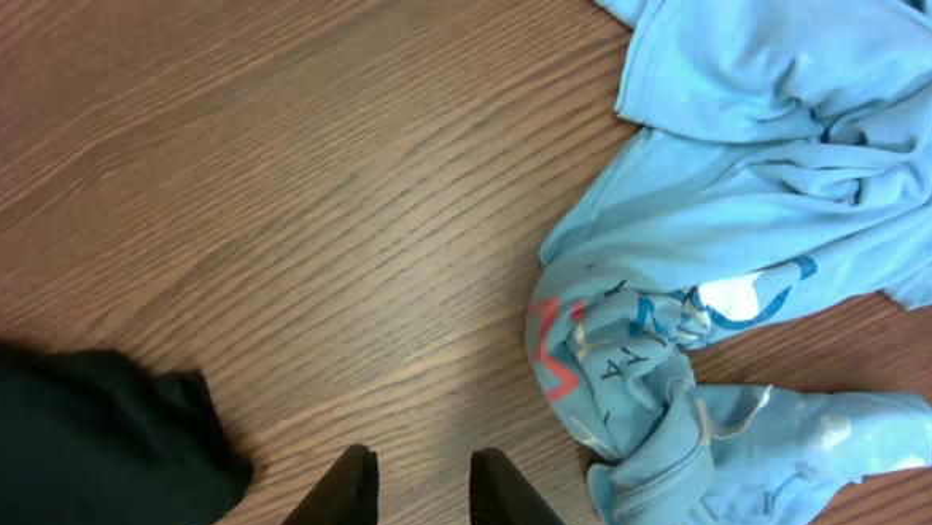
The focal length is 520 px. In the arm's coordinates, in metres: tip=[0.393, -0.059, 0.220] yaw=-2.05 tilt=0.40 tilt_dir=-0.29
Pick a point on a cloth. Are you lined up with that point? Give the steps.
Cloth: pixel (78, 462)
Going straight down, the gripper lands at: (452, 327)
Error right in the picture ≈ -0.252 m
Error up in the picture ≈ -0.096 m
Picture right, in the arm's axes = (cos(yaw), sin(yaw)) = (cos(-2.05), sin(-2.05)) = (-0.461, -0.887)
Picture up, in the arm's axes = (-sin(yaw), cos(yaw)) = (0.887, -0.461)
Move = error right * picture right + error up * picture up = -0.252 * (-0.461, -0.887) + (-0.096) * (0.887, -0.461) = (0.031, 0.268) m
Target = tip + move = (0.393, -0.059) + (0.031, 0.268) = (0.424, 0.209) m
Distance to move = sqrt(0.031^2 + 0.268^2) = 0.270 m
Lined up (within 0.02 m)? 0.270 >= 0.02, so no
